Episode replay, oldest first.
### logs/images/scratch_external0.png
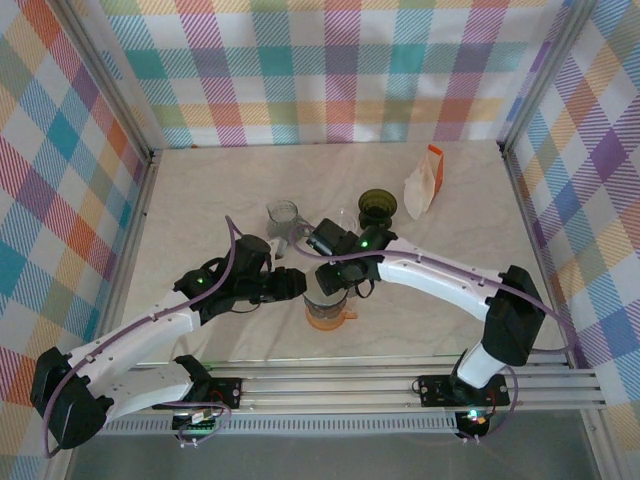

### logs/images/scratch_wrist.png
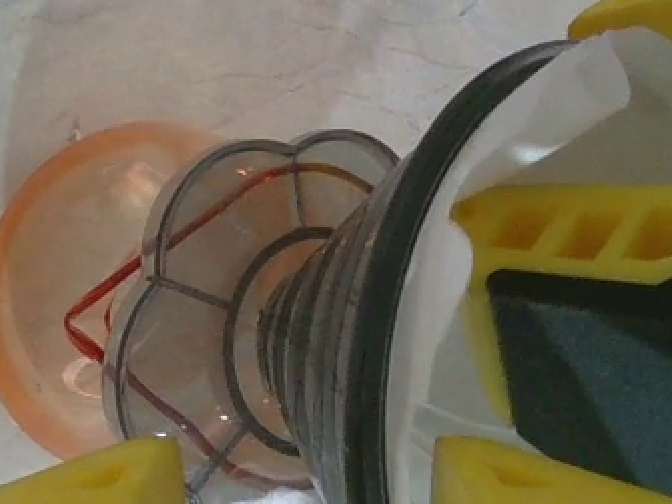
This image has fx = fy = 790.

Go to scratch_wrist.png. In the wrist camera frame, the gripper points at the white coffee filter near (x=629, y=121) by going up.
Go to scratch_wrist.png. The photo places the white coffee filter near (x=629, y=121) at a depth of 123 millimeters.
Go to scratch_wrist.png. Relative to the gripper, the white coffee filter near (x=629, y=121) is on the right.
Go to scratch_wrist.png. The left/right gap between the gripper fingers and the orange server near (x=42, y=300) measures 75 millimeters to the left.
